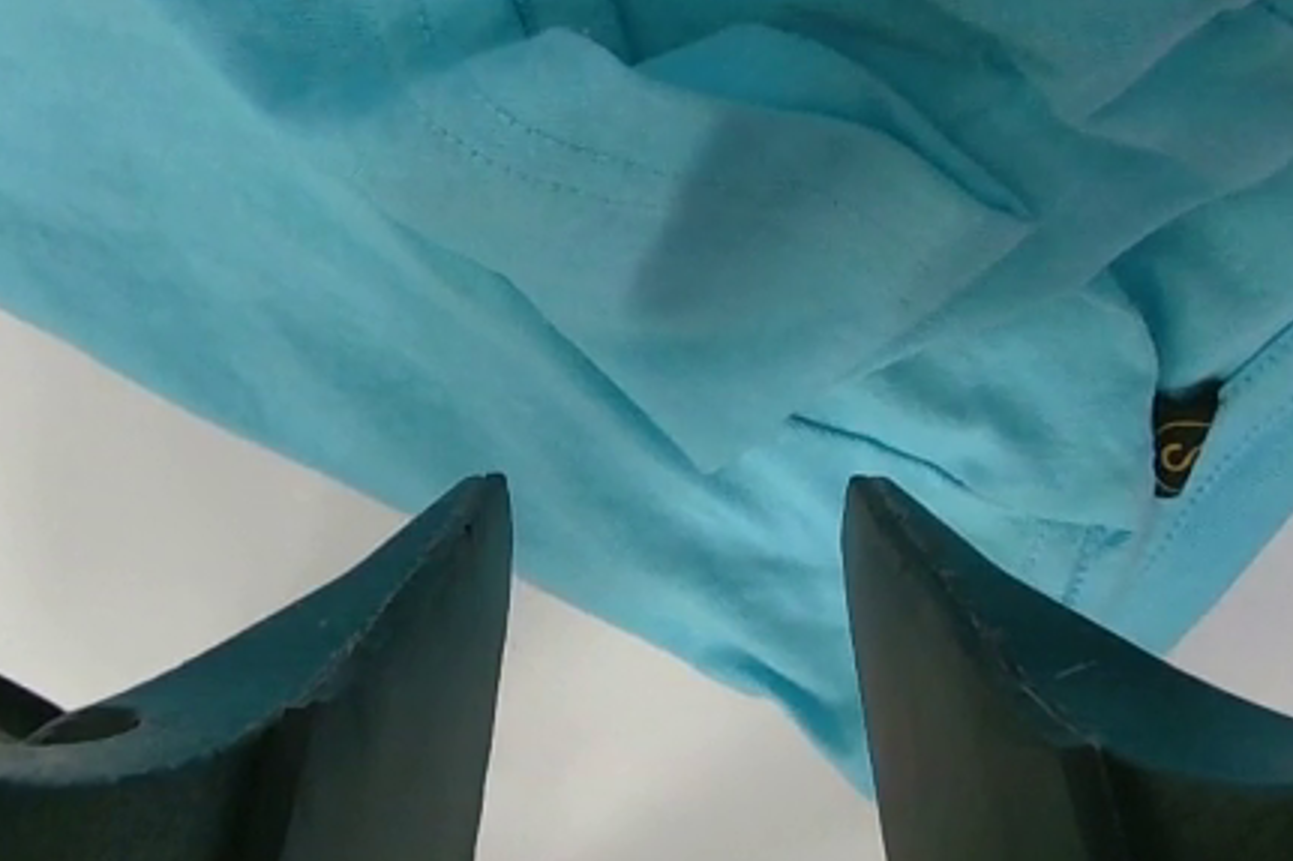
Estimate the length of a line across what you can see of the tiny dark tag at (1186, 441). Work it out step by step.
True size ≈ 1.4 cm
Edge pixels: (1186, 391), (1186, 484)
Apparent size = 484 − 391 = 93 px
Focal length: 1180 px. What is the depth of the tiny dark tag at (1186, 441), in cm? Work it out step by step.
Distance = focal length × true size / apparent size = 1180 × 1.4 / 93 = 17.8 cm
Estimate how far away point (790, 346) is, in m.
0.17
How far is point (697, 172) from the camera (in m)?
0.15
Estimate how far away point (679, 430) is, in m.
0.19
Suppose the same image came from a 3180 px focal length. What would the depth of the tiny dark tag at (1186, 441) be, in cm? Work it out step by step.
Distance = focal length × true size / apparent size = 3180 × 1.4 / 93 = 47.9 cm
